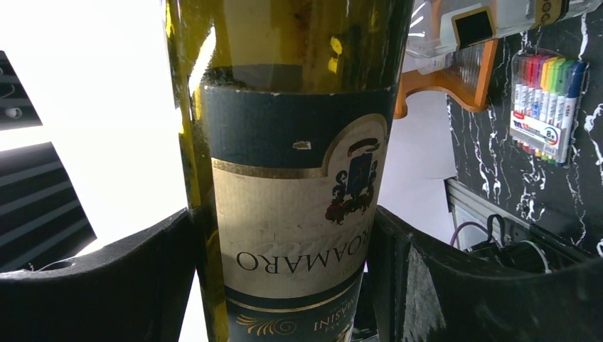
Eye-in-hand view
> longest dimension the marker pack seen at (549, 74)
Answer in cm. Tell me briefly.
The maximum extent of the marker pack seen at (549, 74) is roughly 14.6 centimetres.
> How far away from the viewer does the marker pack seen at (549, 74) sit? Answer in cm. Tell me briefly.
The camera is separated from the marker pack seen at (549, 74) by 39.4 centimetres.
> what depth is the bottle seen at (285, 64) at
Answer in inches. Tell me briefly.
Seen from the camera, the bottle seen at (285, 64) lies at a depth of 2.8 inches.
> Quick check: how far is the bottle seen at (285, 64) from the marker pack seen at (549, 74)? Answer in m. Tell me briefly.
From the bottle seen at (285, 64) to the marker pack seen at (549, 74) it is 0.469 metres.
